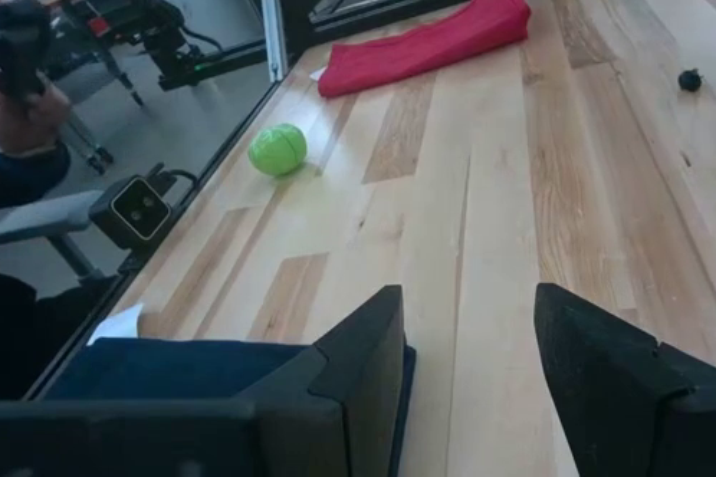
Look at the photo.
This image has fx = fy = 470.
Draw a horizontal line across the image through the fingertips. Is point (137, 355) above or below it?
In the image, point (137, 355) is below the fingertips.
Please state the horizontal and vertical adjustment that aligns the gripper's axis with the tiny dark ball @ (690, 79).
In the gripper frame, pointing the fingers straight at the tiny dark ball @ (690, 79) calls for a shift of 17.5 centimetres right and 3.4 centimetres up.
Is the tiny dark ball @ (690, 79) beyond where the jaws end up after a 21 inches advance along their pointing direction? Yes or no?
No.
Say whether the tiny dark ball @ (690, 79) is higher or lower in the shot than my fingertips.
In the shot, the tiny dark ball @ (690, 79) appears higher than the fingertips.
